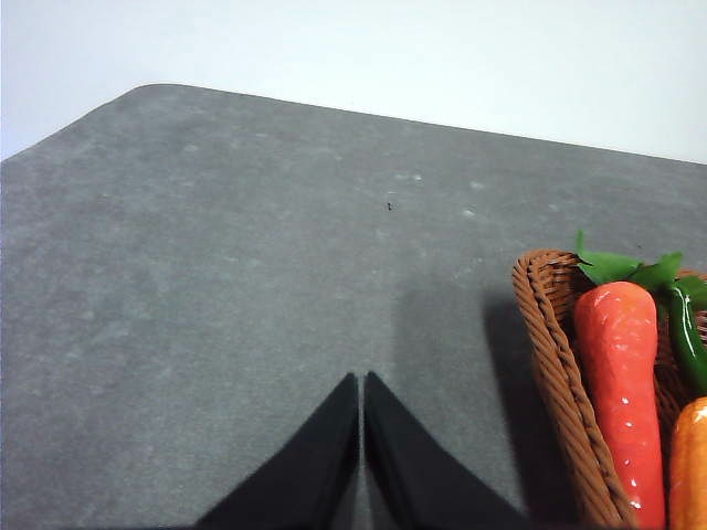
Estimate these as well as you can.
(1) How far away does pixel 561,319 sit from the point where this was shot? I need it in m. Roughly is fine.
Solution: ~0.30 metres
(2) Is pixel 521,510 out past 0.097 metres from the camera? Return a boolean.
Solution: True
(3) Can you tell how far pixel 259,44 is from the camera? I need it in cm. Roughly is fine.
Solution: ~67 centimetres
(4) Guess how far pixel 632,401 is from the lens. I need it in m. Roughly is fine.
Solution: ~0.24 metres
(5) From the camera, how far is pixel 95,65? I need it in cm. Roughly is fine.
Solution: ~70 centimetres
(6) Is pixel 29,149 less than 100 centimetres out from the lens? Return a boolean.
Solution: True
